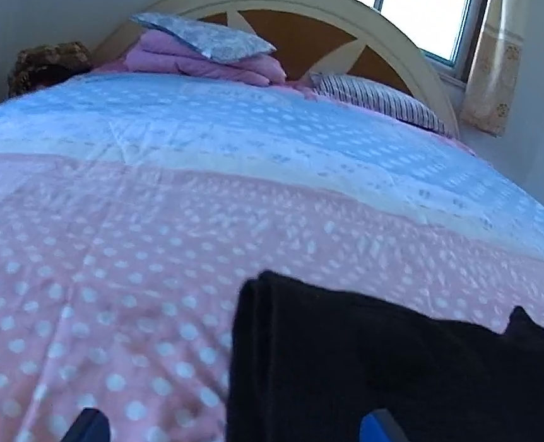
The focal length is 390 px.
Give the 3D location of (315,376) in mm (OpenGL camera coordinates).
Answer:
(22, -73, -172)

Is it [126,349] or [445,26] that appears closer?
[126,349]

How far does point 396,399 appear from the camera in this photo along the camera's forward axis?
0.184 m

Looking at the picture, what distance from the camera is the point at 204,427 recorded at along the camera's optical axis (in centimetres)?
15.7

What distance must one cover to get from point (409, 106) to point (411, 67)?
1.162 feet

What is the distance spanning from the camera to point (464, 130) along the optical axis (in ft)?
6.458

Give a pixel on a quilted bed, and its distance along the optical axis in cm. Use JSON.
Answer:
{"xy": [55, 291], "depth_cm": 21.0}

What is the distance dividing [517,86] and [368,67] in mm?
953

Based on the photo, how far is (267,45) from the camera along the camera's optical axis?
4.604ft

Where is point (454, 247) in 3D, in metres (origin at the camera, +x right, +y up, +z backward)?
(0.226, -0.022, -0.443)

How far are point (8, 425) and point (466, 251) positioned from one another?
488mm

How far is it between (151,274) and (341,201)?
10.79 inches

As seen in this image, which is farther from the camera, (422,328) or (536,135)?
(536,135)

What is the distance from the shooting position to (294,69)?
1.780 meters

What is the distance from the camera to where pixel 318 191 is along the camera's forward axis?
0.464 metres

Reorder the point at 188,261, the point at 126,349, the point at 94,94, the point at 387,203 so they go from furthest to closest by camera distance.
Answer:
the point at 94,94 → the point at 387,203 → the point at 188,261 → the point at 126,349

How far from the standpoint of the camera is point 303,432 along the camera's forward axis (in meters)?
0.146

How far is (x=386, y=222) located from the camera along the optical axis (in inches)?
17.65
